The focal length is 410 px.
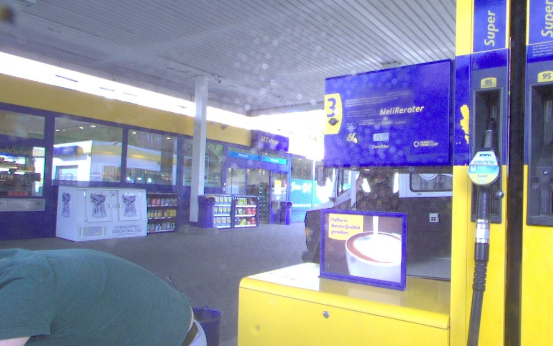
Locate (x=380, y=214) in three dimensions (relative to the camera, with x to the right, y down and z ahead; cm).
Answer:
(148, 57, 567)

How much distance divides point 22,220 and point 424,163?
1057 cm

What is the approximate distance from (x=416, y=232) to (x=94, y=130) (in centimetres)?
1095

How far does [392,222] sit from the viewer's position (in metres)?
5.79

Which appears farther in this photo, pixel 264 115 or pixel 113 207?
pixel 264 115

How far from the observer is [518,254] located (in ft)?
14.8

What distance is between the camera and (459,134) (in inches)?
54.1

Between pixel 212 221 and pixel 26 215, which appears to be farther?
pixel 212 221

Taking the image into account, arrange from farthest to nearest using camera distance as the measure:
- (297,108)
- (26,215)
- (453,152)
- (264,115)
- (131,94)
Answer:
(131,94)
(264,115)
(297,108)
(26,215)
(453,152)

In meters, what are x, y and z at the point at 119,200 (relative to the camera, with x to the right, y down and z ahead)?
(-3.87, 0.67, 10.70)

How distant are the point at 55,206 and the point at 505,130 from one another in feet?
35.9

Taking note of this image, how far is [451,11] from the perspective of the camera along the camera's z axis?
3.74ft

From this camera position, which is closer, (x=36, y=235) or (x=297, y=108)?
(x=36, y=235)

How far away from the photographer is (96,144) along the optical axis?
1632cm

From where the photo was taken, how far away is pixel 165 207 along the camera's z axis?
41.4ft

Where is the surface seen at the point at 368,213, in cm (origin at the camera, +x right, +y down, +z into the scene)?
(136, 58, 595)

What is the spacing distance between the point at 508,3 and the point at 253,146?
1456 centimetres

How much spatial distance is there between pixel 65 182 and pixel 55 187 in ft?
0.85

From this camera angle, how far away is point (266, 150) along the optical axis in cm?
1647

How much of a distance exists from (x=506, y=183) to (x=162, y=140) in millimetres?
14576

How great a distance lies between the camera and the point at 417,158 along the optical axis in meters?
1.20

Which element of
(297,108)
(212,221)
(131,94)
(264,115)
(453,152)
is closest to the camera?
(453,152)

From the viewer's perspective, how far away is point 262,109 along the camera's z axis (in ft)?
57.1
